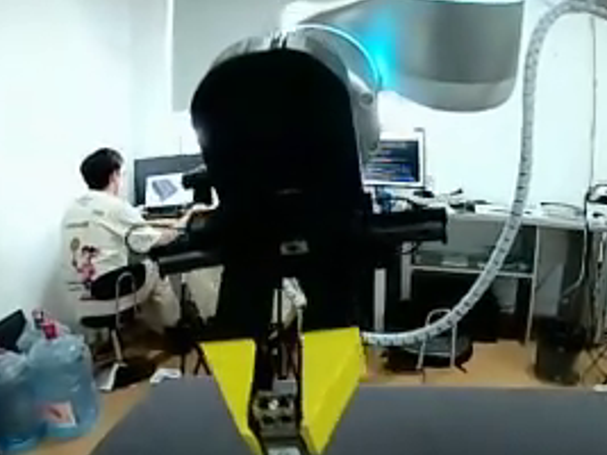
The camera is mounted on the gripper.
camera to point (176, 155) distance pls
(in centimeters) 312.6 centimeters
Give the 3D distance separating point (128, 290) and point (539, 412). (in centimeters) 199.5 centimeters
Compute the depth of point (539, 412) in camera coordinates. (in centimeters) 51.9 centimeters
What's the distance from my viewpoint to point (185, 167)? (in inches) 121.7 inches
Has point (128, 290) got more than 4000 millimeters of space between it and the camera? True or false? false
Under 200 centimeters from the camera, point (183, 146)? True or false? false
